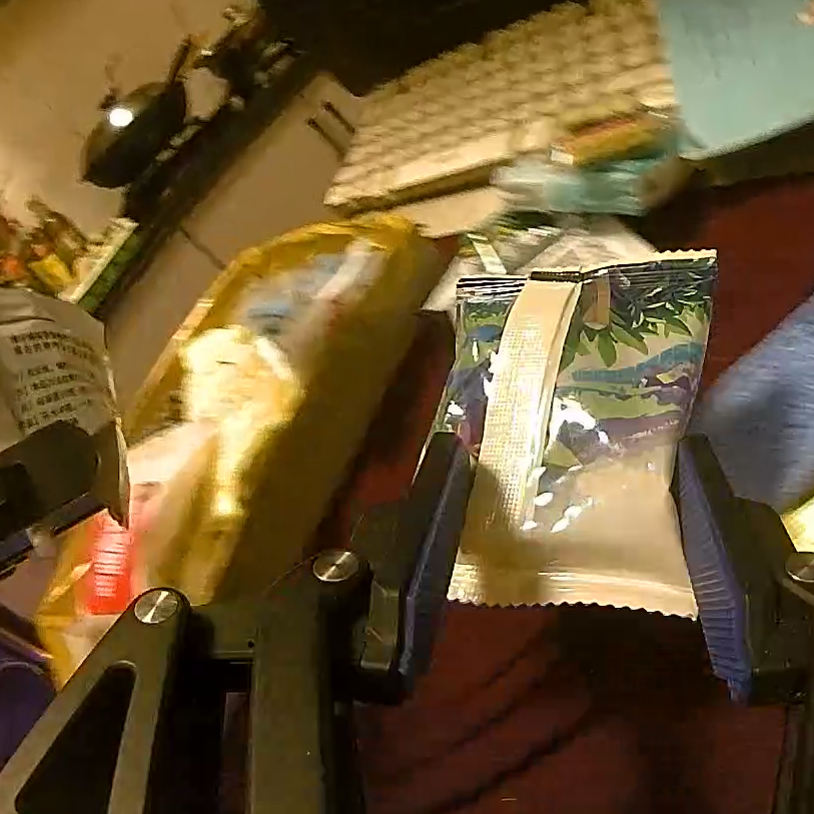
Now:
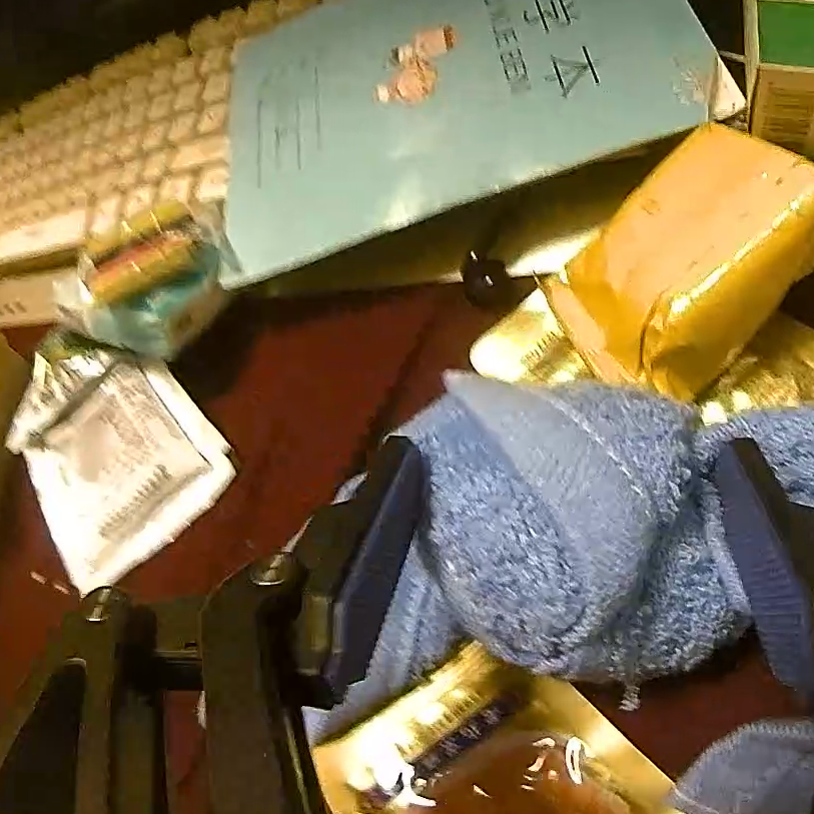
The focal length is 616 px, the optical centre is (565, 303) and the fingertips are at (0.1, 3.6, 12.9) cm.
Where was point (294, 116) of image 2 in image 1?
[725, 42]
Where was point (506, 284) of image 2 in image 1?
out of view
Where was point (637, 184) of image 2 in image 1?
out of view
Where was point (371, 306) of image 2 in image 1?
[812, 182]
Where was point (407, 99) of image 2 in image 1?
out of view
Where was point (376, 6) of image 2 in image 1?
out of view
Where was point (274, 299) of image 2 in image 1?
[717, 187]
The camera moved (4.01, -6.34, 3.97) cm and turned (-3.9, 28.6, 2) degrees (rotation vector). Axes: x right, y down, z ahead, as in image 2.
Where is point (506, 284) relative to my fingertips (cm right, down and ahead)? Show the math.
In image 1: out of view, so can't triangulate
Estimated depth ≈ 18.1 cm
Right of the camera = (x − centre x) × depth / focal length = (506 − 565) × 18.1 / 616 = -1.7 cm
Down from the camera = (y − centre y) × depth / focal length = (284 − 303) × 18.1 / 616 = -0.6 cm
Offset = (right, down, depth) − fingertips = (-1.7, -0.6, 18.1) − (0.1, 3.6, 12.9) = (-1.8, -4.2, 5.2) cm
Would closing now pinch that exact spot? no
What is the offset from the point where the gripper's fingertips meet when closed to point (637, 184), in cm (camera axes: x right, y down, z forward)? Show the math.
In image 1: out of view, so can't triangulate
Estimated depth ≈ 18.4 cm
Right of the camera = (x − centre x) × depth / focal length = (637 − 565) × 18.4 / 616 = 2.2 cm
Down from the camera = (y − centre y) × depth / focal length = (184 − 303) × 18.4 / 616 = -3.6 cm
Offset = (right, down, depth) − fingertips = (2.2, -3.6, 18.4) − (0.1, 3.6, 12.9) = (2.1, -7.2, 5.5) cm
Would closing now pinch that exact spot? no
